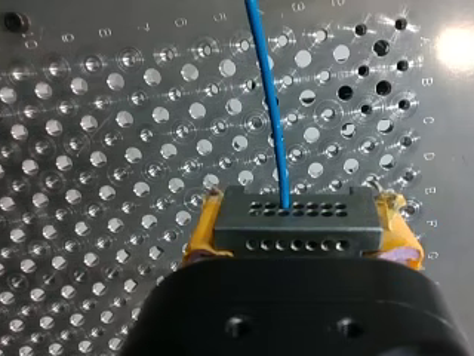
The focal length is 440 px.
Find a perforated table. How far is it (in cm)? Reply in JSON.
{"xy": [73, 147], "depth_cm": 25.2}
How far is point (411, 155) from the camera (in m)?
0.26
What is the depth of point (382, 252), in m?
0.11
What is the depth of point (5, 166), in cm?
25.6
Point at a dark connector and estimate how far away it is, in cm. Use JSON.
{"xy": [295, 217], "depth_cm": 11.5}
